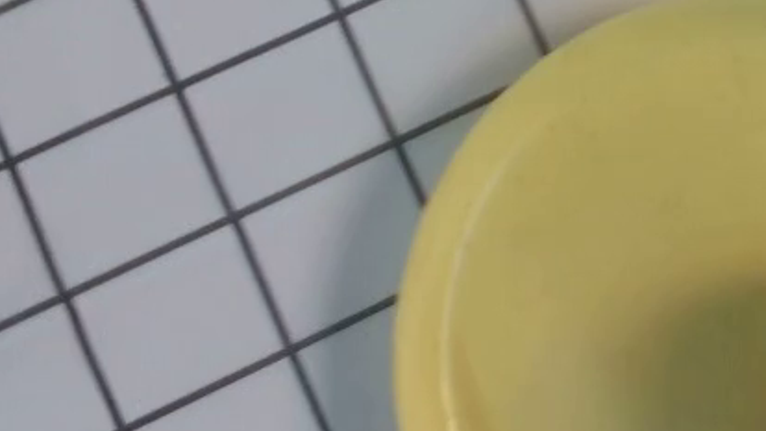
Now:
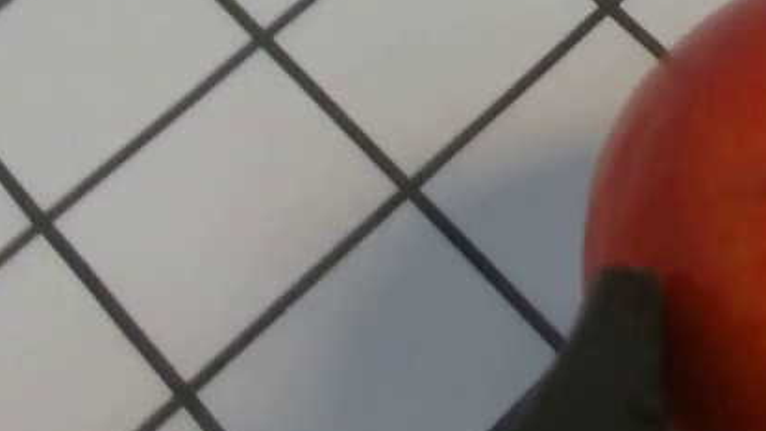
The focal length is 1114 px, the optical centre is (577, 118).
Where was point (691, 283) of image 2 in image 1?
moved
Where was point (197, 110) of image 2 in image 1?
out of view
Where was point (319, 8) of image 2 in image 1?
out of view
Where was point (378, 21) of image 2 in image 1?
out of view
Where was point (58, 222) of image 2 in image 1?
out of view
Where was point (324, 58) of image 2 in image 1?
out of view
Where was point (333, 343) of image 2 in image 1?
out of view
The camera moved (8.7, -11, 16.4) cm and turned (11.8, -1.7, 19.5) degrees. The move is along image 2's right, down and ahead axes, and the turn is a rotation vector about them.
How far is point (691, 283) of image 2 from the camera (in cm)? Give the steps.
In image 1: it moved, so can't triangulate
Estimated depth ≈ 10.4 cm
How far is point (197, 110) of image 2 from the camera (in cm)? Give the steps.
In image 1: out of view, so can't triangulate
Estimated depth ≈ 21.2 cm
